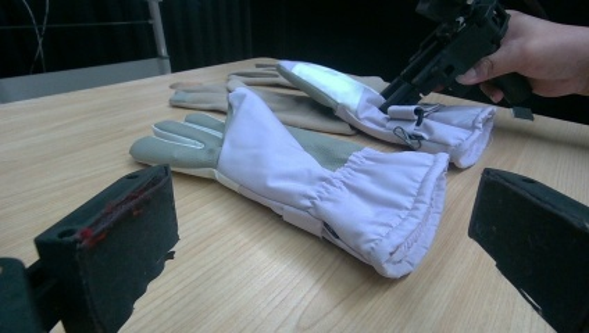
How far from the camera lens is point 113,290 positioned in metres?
0.06

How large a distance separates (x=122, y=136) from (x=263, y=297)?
0.800 ft

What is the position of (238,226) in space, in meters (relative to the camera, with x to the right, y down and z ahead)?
(-0.037, 0.039, 0.196)

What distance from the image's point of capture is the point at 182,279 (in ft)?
0.52

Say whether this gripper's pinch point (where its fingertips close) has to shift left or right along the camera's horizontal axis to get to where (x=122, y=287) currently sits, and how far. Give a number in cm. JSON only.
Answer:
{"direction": "left", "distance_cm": 4.7}

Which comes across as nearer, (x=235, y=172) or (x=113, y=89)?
(x=235, y=172)

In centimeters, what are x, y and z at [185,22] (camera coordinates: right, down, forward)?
(-43.1, -56.8, 118.2)

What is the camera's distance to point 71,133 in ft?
1.02

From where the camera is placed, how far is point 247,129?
22.2 centimetres

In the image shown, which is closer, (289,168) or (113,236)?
(113,236)

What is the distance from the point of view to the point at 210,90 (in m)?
0.42

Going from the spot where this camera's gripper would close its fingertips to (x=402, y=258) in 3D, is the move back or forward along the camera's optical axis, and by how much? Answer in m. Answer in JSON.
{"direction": "forward", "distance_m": 0.041}

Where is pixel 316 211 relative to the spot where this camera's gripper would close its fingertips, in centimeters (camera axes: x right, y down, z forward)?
(0.3, 1.8, 5.8)

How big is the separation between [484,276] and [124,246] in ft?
0.58

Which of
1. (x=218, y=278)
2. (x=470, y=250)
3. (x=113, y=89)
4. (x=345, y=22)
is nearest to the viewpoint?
(x=218, y=278)

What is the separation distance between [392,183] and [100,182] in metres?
0.22

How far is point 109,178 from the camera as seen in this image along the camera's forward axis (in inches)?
9.49

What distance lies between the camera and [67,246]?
0.172 ft

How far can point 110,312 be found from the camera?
61 millimetres

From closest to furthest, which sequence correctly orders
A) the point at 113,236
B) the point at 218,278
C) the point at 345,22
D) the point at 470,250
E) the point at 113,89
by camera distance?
the point at 113,236 → the point at 218,278 → the point at 470,250 → the point at 113,89 → the point at 345,22

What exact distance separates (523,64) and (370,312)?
0.27 metres

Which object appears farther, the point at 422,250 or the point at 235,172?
the point at 235,172

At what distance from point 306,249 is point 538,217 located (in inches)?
5.06

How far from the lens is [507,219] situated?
0.08 m

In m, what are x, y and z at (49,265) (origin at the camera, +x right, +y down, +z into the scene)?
(-0.044, 0.018, 0.054)

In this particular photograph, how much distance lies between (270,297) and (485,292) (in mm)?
112

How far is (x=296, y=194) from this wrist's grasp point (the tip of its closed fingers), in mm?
68
